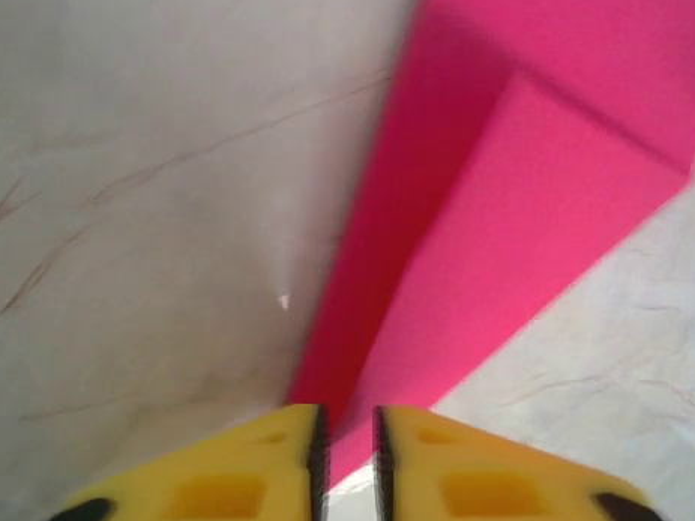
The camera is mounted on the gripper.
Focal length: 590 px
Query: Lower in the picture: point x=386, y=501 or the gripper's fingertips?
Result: point x=386, y=501
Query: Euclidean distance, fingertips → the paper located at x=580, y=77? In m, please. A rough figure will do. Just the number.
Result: 0.08
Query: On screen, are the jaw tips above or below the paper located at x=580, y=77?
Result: below
